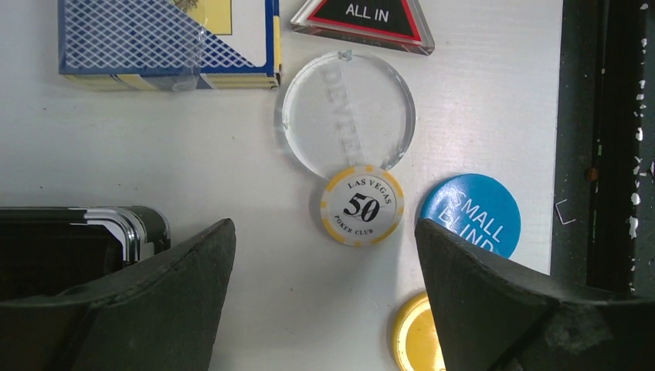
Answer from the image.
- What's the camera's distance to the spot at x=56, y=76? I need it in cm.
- Close to 15.7 centimetres.
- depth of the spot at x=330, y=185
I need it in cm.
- 15.2 centimetres from the camera.
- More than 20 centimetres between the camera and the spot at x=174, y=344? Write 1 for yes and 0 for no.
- 0
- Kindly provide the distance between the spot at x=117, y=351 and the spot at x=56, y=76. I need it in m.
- Around 0.153 metres, point to point.
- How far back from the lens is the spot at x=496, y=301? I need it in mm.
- The camera is 80 millimetres from the spot at x=496, y=301.
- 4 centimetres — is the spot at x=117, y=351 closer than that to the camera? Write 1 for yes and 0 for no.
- 0
